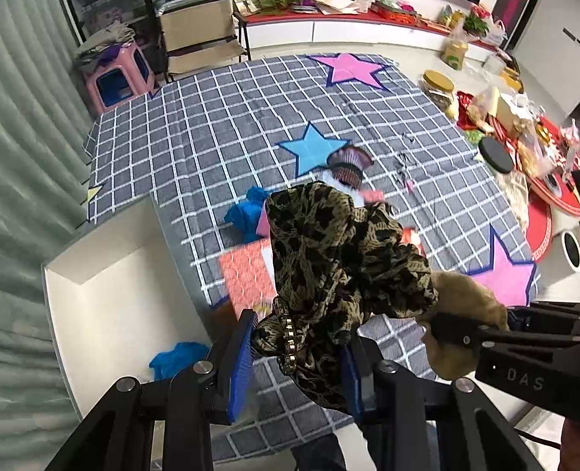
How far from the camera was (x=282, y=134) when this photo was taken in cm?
46.1

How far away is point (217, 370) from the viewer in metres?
0.073

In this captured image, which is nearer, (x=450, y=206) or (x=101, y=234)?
(x=101, y=234)

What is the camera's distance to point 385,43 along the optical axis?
1.712 metres

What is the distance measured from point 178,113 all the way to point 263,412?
1.847 ft

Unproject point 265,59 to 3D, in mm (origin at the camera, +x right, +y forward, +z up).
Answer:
(-62, 554, 442)

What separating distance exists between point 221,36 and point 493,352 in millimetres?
1729

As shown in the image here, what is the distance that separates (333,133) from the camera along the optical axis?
470 mm

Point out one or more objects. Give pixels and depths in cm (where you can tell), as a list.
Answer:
- leopard-print cloth (334, 259): 9.1 cm
- white box (129, 300): 32.6 cm
- blue cloth (178, 358): 25.9 cm
- grey checked blanket (223, 130): 46.6 cm
- pale curtain (4, 181)

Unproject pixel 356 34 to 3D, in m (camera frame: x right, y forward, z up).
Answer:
(0.494, 1.528, 1.545)

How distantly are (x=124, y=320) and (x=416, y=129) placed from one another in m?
0.647

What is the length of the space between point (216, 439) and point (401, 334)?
28.2 cm

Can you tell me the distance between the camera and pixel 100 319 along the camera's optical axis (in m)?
0.310

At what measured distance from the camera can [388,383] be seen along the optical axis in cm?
6.7

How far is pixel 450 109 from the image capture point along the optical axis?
677 mm

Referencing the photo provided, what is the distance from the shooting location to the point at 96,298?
1.059 ft

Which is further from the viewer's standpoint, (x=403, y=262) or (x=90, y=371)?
(x=90, y=371)

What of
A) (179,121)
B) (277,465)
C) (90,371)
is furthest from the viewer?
(277,465)
